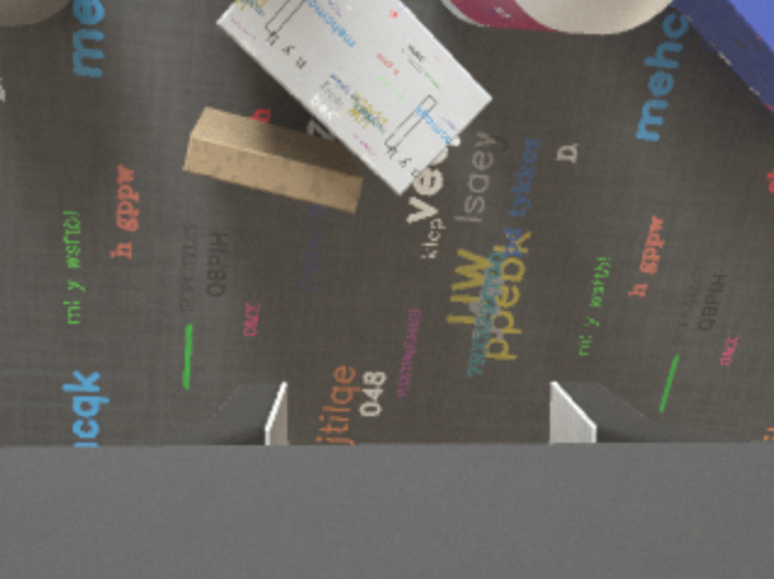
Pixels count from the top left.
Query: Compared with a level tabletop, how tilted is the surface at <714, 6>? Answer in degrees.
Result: 89
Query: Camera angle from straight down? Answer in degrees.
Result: 23
